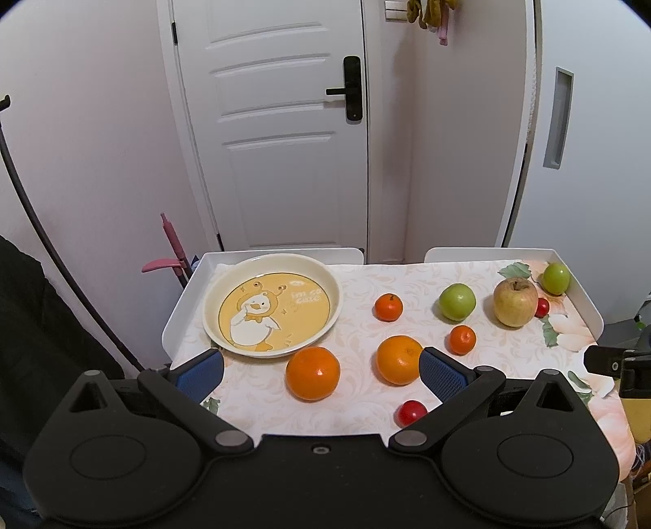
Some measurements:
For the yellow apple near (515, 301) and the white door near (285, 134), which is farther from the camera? The white door
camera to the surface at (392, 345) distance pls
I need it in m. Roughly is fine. 0.33 m
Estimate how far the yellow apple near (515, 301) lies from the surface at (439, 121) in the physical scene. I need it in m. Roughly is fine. 0.69 m
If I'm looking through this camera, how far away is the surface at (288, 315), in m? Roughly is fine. 0.43 m
